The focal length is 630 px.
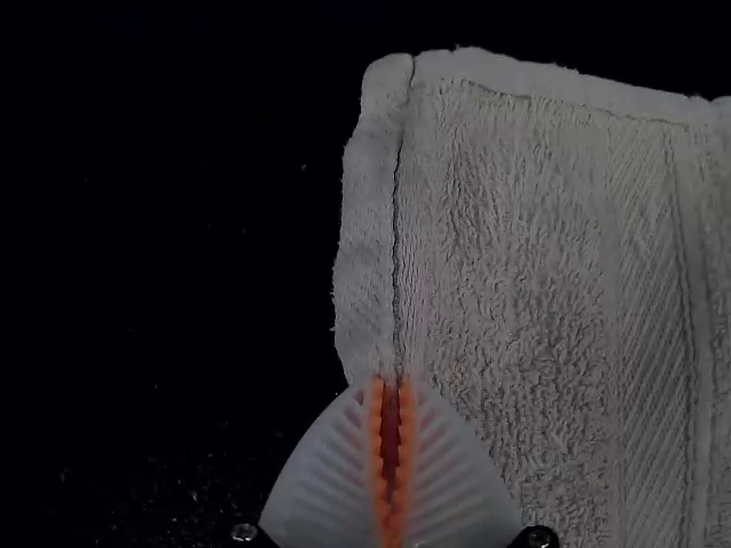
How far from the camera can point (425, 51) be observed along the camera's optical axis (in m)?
0.147

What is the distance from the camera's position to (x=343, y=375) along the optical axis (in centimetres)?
12.9

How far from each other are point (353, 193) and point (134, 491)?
0.276 ft

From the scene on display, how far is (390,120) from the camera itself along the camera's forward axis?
0.460ft

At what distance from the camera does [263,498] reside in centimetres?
12.3

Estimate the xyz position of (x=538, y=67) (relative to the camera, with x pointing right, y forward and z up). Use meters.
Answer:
(0.035, 0.147, 0.055)

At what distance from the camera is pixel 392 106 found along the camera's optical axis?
0.141 meters

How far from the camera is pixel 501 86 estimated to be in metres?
0.145

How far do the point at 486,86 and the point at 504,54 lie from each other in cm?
1.2

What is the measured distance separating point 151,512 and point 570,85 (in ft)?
0.468

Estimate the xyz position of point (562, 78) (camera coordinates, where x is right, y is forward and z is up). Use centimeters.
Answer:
(4.1, 14.6, 5.2)

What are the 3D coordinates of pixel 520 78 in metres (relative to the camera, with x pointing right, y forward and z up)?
(0.030, 0.146, 0.051)

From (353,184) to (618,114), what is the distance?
0.069 meters

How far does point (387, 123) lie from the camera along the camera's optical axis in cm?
14.0

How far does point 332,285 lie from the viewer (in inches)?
5.27

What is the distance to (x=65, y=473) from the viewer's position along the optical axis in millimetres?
124

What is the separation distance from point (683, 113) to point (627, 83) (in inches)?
0.67
